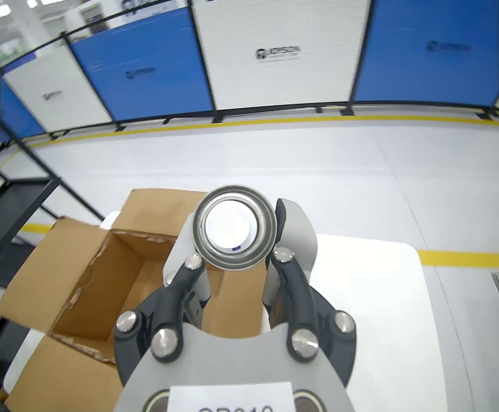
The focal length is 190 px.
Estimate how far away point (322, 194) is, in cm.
130.9
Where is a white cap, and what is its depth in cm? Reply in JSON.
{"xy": [231, 226], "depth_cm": 9.1}
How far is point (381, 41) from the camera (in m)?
1.50
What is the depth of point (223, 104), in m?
2.18
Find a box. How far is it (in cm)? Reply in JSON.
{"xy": [85, 274], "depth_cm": 37.2}
